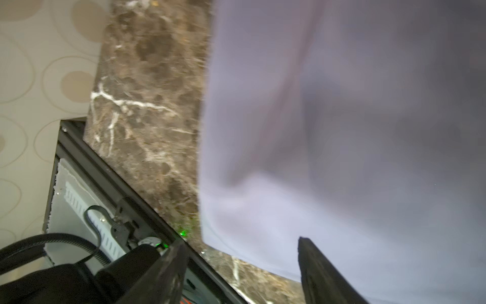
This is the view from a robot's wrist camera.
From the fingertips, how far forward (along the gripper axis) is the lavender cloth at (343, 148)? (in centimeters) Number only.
7
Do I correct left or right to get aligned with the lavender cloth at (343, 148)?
right
